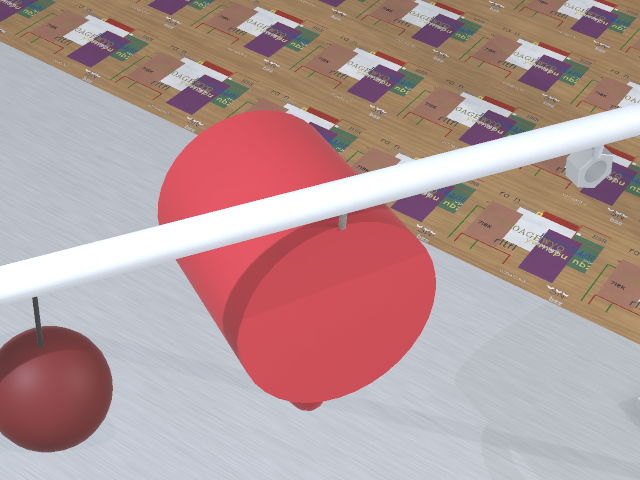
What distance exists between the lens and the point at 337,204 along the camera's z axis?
41.7 cm

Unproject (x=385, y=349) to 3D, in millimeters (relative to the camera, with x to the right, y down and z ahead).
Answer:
(25, 42, 476)

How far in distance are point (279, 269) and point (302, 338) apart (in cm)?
3.5

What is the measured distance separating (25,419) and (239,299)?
0.283 feet

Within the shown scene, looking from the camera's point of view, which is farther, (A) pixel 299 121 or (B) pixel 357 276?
(A) pixel 299 121

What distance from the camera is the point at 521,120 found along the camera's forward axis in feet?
7.78

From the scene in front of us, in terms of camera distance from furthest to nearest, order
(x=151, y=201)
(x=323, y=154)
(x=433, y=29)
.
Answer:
(x=433, y=29) → (x=151, y=201) → (x=323, y=154)

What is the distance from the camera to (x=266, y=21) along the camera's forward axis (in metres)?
2.58

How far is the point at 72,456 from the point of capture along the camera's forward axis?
28.97 inches

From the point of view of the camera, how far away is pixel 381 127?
232.5 centimetres

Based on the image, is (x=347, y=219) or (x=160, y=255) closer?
(x=160, y=255)

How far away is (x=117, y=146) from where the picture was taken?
3.158ft

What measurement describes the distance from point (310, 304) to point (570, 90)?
210.3cm

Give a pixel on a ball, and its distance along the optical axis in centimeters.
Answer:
[52, 389], 39.8 centimeters

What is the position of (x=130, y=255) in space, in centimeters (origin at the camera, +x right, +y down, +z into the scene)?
(-6.0, 0.5, 38.9)

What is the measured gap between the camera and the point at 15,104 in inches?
39.17

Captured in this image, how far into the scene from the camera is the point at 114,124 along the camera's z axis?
98.4 cm

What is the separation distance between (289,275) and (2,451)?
1.208 feet

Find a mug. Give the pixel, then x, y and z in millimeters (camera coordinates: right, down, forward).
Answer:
(302,279), at (-6, 14, 438)
